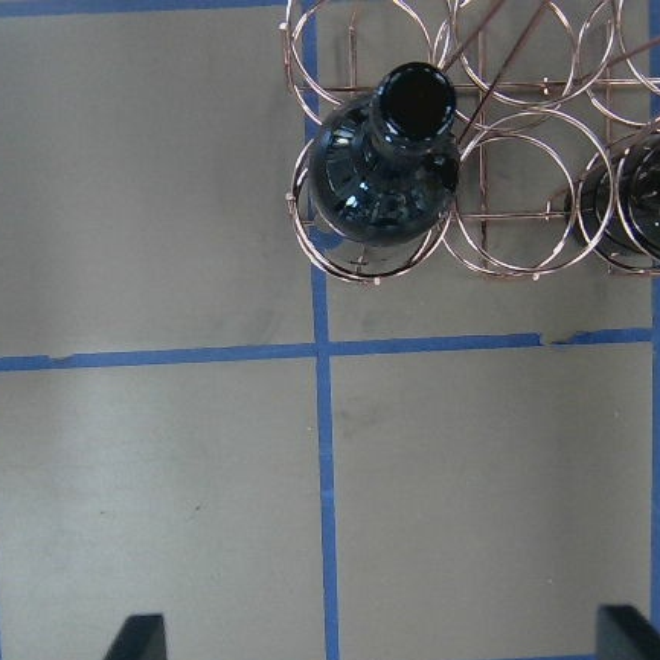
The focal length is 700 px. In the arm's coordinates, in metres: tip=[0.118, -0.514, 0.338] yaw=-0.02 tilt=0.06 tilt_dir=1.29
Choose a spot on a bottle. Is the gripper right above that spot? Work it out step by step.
Bottle: pixel (358, 159)
Going straight down, the gripper lands at: (335, 430)
Gap right in the picture ≈ 0.008 m
Gap up in the picture ≈ 0.142 m
Picture right, in the arm's axes = (cos(yaw), sin(yaw)) = (cos(-0.02), sin(-0.02)) = (1.000, -0.020)
Picture up, in the arm's axes = (-sin(yaw), cos(yaw)) = (0.020, 1.000)
Move = gap right * picture right + gap up * picture up = 0.008 * (1.000, -0.020) + 0.142 * (0.020, 1.000) = (0.011, 0.142) m
Target = tip + move = (0.118, -0.514) + (0.011, 0.142) = (0.129, -0.372) m
Length of the move = sqrt(0.011^2 + 0.142^2) = 0.142 m
Lined up (within 0.02 m)? 0.142 >= 0.02, so no
